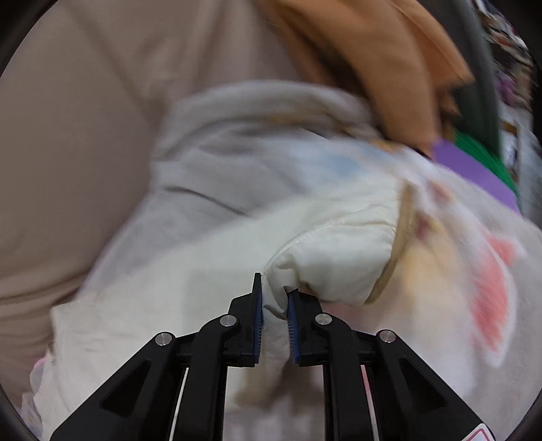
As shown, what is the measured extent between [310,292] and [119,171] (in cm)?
33.2

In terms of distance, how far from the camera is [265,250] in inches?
7.24

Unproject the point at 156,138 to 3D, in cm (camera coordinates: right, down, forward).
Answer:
(-15.8, -12.3, 23.8)

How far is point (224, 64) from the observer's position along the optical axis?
20.6 cm

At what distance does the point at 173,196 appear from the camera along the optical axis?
0.233m

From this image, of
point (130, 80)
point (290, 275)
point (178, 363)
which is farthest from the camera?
point (130, 80)

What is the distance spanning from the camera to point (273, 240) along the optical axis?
0.186 metres

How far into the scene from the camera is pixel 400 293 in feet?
0.435

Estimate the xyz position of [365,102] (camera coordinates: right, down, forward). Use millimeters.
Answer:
(129, -171, 229)

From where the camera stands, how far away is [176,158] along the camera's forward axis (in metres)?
0.215

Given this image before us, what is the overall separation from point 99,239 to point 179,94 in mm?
280

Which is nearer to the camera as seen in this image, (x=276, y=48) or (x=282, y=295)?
(x=282, y=295)

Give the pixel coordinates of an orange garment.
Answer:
(373, 51)

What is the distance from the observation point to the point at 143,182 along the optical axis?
0.973ft

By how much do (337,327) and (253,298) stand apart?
0.041 metres

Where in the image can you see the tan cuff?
(400, 237)

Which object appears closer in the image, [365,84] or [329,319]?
[329,319]

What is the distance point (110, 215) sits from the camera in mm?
281
